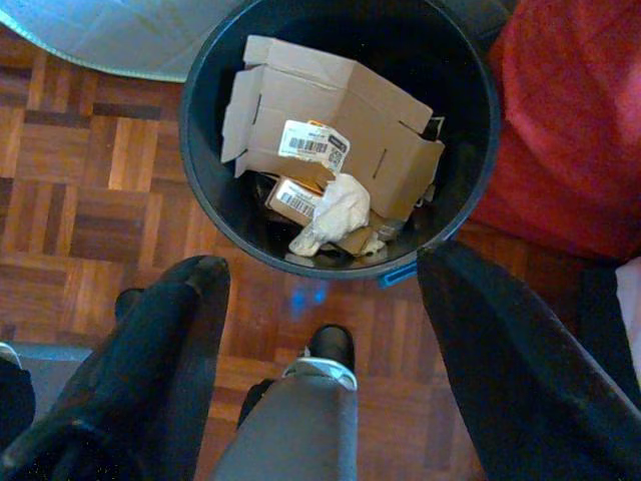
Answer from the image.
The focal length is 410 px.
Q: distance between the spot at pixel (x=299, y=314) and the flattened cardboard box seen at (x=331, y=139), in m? 0.290 meters
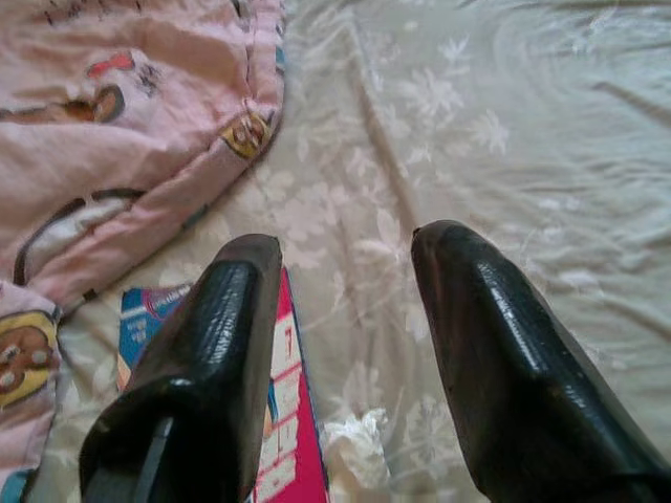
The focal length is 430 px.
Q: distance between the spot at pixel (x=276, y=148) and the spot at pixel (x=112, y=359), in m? 0.282 meters
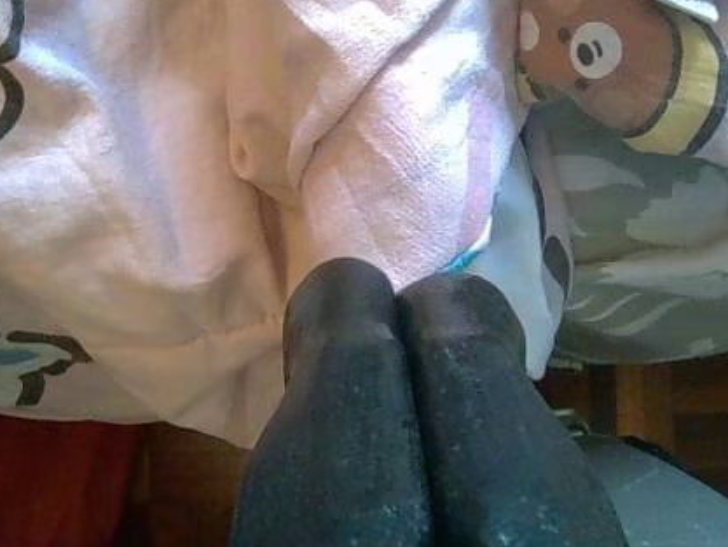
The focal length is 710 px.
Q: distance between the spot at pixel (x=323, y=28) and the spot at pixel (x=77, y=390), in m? 0.253 meters
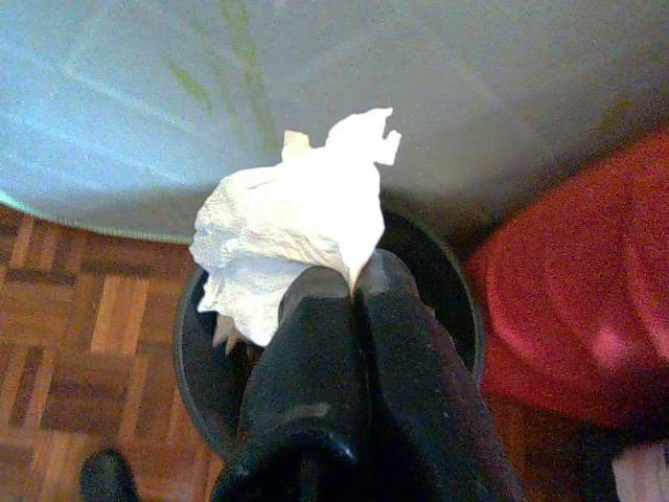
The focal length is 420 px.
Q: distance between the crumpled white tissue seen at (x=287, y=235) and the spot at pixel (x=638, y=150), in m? 0.260 meters
